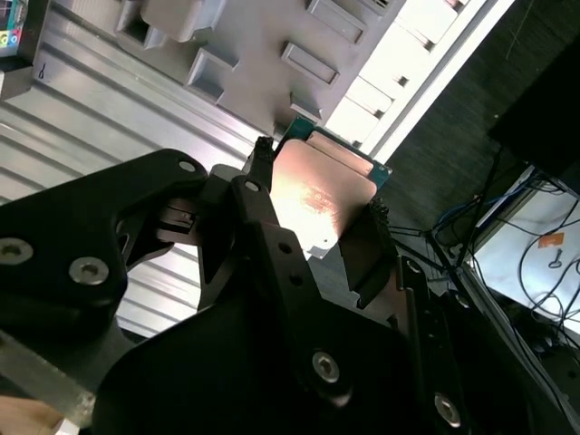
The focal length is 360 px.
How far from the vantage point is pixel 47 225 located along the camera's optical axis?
0.067m

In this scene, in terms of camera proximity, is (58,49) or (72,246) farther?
(58,49)

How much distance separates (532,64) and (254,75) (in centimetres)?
117.0

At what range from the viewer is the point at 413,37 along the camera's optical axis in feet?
1.138

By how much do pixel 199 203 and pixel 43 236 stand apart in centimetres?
4.2

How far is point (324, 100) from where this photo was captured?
14.52 inches

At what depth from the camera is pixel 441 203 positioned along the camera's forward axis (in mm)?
1400

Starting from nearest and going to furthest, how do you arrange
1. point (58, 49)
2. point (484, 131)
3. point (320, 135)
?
point (320, 135)
point (58, 49)
point (484, 131)

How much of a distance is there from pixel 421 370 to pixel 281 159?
0.089 metres

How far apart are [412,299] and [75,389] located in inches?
3.07

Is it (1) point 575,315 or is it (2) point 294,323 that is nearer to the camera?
(2) point 294,323

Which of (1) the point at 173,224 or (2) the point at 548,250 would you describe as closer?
(1) the point at 173,224

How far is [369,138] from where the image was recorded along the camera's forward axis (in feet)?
1.305

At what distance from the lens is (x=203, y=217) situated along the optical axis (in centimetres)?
10.4

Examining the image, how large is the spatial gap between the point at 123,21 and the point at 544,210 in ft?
4.649

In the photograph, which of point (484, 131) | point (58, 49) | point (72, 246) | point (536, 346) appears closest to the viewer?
point (72, 246)

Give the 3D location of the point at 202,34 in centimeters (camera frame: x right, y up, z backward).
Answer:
(-8.1, 17.2, -33.8)

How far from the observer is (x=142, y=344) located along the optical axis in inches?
2.39

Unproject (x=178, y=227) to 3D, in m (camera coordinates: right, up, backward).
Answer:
(-0.032, -0.003, -0.104)

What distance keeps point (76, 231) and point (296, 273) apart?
4.5 cm

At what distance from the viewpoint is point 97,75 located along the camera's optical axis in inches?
14.28

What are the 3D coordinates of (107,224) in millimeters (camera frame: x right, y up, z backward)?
(-37, -2, -74)

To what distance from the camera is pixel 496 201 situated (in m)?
1.131
